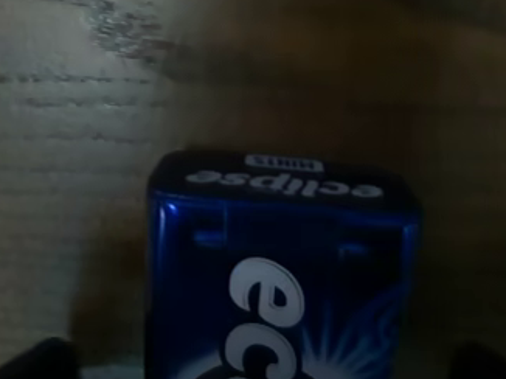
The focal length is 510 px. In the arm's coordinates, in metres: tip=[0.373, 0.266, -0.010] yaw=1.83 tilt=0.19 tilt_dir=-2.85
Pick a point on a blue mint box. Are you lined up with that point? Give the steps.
Blue mint box: pixel (278, 286)
Spot straight below the gripper: (273, 333)
Gap right in the image ≈ 0.000 m
Gap up in the image ≈ 0.024 m
Image right, in the arm's axes = (cos(yaw), sin(yaw)) = (cos(1.83), sin(1.83)) = (-0.256, 0.967)
Image up, in the arm's axes = (-sin(yaw), cos(yaw)) = (-0.967, -0.256)
Move = gap right × image right + gap up × image up = 0.000 × (-0.256, 0.967) + 0.024 × (-0.967, -0.256) = (-0.023, -0.006) m
Target = tip + move = (0.373, 0.266) + (-0.023, -0.006) = (0.350, 0.260) m
Length of the move = √((-0.023)² + (-0.006)²) = 0.024 m
Lined up (within 0.02 m)? 0.024 ≥ 0.02, so no
